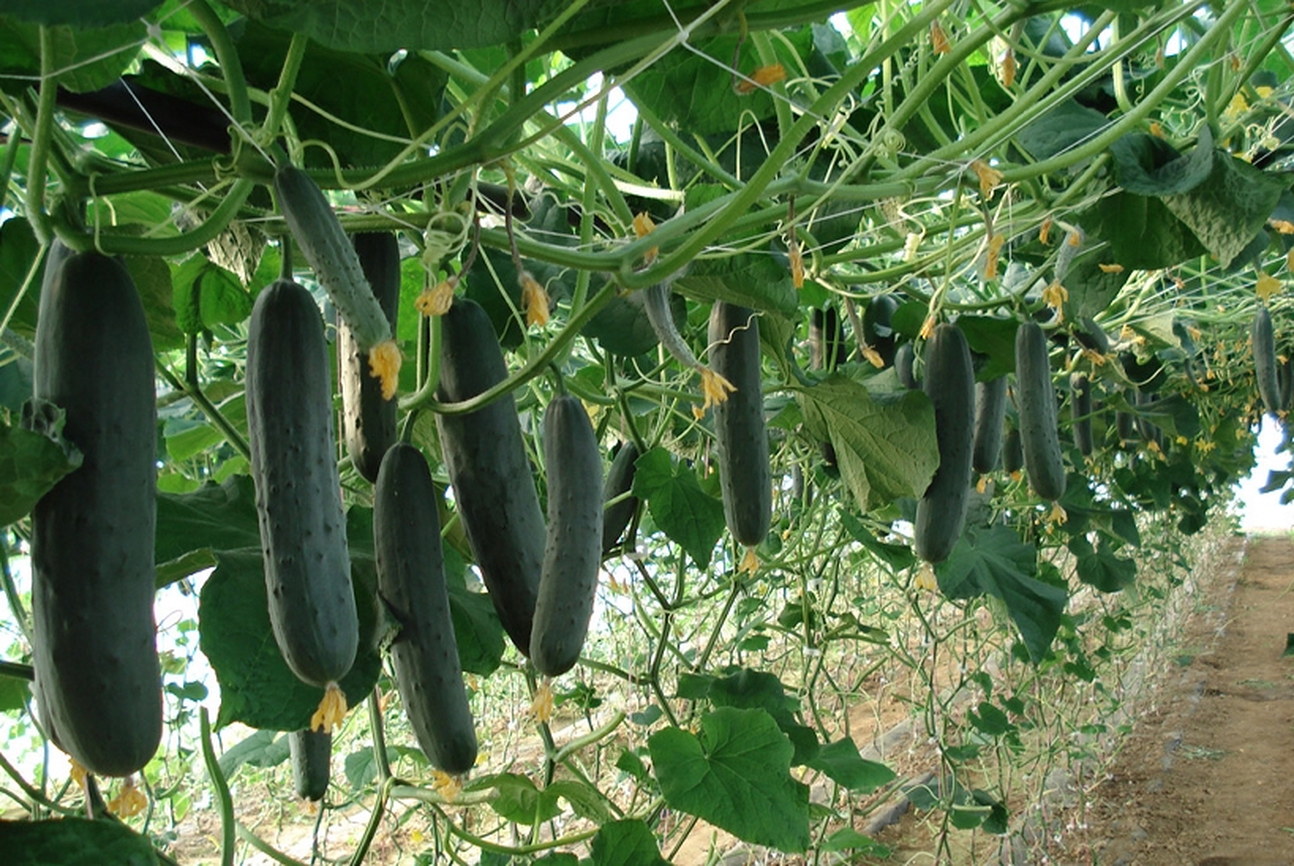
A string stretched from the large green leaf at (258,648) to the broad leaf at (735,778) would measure 46.1 cm.
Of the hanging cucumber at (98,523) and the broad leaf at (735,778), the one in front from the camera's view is the hanging cucumber.
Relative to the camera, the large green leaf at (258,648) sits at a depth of 73.0 cm.
